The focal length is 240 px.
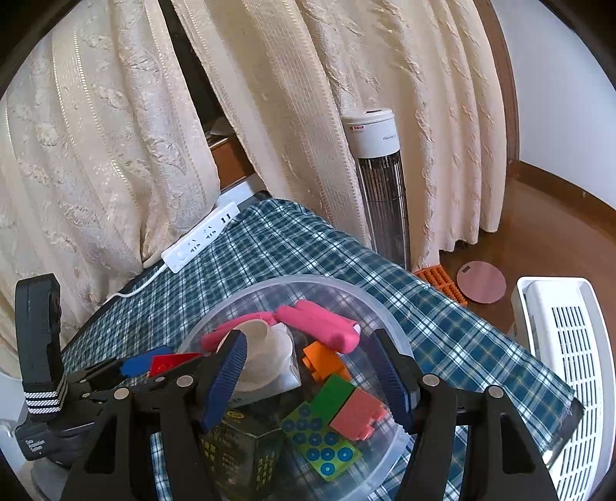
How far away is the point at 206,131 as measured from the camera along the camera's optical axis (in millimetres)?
474

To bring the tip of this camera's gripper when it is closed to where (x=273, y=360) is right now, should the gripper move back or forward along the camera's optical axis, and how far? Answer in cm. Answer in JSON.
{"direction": "forward", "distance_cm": 3.4}

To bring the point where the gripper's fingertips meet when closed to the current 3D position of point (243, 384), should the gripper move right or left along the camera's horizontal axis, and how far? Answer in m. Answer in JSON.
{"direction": "left", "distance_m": 0.050}

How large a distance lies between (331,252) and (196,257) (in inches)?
11.08

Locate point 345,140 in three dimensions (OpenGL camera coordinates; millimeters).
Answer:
(68, 254, -405)

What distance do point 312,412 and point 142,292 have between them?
0.449 m

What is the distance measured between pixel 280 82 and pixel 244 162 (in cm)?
21.7

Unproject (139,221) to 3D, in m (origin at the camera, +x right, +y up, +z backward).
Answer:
(-0.366, 0.107, -0.408)

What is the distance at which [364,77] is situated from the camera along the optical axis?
497mm

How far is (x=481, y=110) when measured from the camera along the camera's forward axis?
636 millimetres

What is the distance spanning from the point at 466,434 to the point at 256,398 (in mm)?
159

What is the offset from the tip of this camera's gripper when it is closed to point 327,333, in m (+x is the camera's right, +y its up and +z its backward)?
(0.012, -0.009, -0.042)

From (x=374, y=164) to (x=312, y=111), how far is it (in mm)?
187

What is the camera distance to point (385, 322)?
17.0 cm

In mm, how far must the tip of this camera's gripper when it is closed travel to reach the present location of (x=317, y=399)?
50

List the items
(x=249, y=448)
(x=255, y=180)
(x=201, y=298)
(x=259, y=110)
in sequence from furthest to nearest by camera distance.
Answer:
(x=255, y=180) > (x=259, y=110) > (x=201, y=298) > (x=249, y=448)

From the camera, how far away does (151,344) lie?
28.7 cm

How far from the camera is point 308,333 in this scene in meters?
0.184

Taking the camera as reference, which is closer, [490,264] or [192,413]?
[192,413]

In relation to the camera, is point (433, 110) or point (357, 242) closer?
point (357, 242)

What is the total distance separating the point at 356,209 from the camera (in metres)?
0.509

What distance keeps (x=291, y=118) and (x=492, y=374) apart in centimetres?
50.1

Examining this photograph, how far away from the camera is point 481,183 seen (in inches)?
34.68

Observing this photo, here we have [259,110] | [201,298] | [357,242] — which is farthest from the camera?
[259,110]

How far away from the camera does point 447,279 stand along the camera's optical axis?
909mm

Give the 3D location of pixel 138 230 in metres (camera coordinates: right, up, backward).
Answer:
(-0.368, 0.089, -0.408)

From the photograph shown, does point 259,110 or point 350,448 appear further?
point 259,110
